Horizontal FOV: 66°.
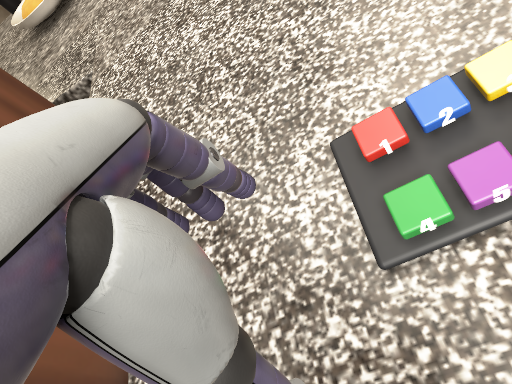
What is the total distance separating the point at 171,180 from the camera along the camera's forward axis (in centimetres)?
20.0

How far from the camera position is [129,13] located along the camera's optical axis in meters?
0.989

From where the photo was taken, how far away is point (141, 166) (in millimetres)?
113

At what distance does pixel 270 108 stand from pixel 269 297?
0.842 feet

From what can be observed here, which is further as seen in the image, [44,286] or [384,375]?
[384,375]

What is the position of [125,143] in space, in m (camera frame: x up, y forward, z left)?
(0.013, 0.105, 0.035)

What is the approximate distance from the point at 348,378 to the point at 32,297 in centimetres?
31.8

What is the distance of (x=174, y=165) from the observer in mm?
155

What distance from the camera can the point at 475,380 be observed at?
0.919ft

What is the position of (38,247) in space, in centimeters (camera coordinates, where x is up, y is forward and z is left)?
(-0.9, 6.5, 3.6)

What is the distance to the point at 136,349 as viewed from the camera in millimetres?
83

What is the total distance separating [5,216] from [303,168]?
1.327ft

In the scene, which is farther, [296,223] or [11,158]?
[296,223]

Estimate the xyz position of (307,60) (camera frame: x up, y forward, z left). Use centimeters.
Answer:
(17.9, 53.8, -7.0)

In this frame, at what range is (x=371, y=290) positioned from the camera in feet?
1.144

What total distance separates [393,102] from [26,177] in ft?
1.366

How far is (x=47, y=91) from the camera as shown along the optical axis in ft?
3.546

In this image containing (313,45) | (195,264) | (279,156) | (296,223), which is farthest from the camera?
(313,45)

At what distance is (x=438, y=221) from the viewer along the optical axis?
319 millimetres

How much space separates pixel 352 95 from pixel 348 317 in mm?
255

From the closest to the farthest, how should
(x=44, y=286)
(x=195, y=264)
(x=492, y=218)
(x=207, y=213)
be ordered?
(x=44, y=286), (x=195, y=264), (x=207, y=213), (x=492, y=218)

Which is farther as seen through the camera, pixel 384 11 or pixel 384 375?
pixel 384 11

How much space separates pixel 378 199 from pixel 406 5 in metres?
0.271
